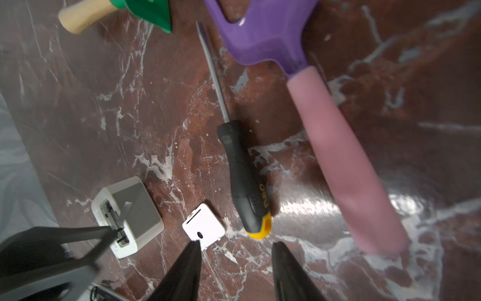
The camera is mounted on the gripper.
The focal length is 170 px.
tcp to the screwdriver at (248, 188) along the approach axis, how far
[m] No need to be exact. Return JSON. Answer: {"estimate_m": 0.04}
